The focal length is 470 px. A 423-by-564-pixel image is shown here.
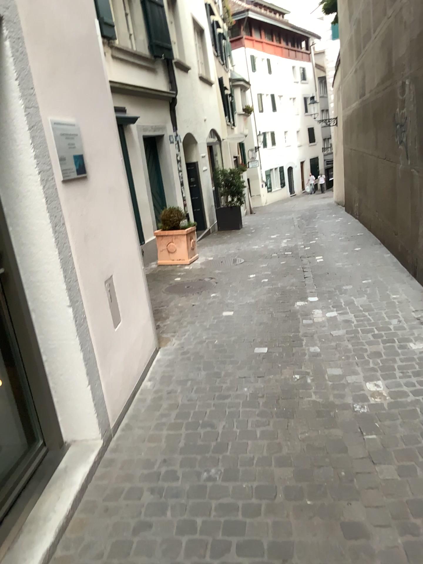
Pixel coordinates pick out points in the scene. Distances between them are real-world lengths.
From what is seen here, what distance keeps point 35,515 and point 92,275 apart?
47.9 inches

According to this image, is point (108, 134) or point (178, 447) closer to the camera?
point (178, 447)

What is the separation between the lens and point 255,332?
4.05 meters

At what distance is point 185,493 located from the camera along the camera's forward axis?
214 cm

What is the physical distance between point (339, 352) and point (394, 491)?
1.49 metres

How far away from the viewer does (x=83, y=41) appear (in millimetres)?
2789

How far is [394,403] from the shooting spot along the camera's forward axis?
2.68 metres

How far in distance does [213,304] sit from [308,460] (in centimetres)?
281

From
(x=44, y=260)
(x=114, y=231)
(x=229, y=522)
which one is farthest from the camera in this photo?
(x=114, y=231)

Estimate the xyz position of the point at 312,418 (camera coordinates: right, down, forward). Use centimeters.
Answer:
(56, 77, 263)

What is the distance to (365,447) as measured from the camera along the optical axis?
7.65 feet

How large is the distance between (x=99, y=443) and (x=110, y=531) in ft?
1.93

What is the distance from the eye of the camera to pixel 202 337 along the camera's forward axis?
407 cm

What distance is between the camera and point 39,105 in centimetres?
219

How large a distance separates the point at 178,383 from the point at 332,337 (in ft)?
4.38

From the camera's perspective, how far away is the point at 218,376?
327 cm

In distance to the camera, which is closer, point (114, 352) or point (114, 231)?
point (114, 352)

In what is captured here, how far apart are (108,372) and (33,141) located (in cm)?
132

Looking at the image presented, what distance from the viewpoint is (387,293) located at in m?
4.61

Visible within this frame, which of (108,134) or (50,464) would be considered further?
(108,134)

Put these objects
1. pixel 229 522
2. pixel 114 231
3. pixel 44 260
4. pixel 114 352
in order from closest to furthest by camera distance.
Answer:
pixel 229 522 < pixel 44 260 < pixel 114 352 < pixel 114 231

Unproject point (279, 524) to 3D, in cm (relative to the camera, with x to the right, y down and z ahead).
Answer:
(27, 99, 190)

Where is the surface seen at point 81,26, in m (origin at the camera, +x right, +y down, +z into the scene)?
(-0.77, -1.50, 2.78)
